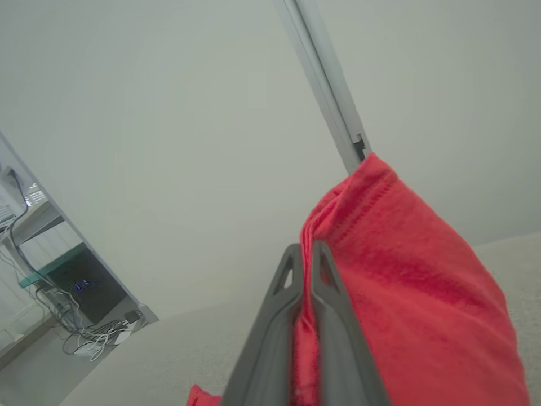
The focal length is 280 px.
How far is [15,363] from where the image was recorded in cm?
188.4

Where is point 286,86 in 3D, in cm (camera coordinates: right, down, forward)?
(3.5, -24.2, 60.0)

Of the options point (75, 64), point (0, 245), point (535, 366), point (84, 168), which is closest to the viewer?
point (535, 366)

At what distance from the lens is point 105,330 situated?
1.66 meters

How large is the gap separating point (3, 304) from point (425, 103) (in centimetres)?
277.5

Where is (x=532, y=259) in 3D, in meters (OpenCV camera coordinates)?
(0.268, 0.057, 0.247)

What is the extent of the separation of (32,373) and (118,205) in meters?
1.61

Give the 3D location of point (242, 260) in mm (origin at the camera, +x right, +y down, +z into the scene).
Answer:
(-86, 176, 846)

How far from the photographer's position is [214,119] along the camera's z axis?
69.1 centimetres

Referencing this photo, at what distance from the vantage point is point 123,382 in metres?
0.43

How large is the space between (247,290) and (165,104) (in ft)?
1.88

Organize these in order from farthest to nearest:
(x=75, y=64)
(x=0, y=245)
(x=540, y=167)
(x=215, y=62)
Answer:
1. (x=0, y=245)
2. (x=75, y=64)
3. (x=215, y=62)
4. (x=540, y=167)

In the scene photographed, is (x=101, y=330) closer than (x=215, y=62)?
No

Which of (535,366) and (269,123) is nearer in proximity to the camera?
(535,366)

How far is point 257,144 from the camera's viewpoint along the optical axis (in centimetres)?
67.6

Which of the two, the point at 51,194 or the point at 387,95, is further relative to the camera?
the point at 51,194

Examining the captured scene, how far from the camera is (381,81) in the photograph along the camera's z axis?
0.53m

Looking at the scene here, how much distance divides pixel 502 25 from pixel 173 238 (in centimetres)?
93.1

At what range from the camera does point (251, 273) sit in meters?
0.85

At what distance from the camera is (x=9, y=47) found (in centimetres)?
83.1

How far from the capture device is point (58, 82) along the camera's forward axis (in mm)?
818

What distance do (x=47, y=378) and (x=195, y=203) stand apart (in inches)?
65.08

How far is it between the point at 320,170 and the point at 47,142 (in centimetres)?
85.8
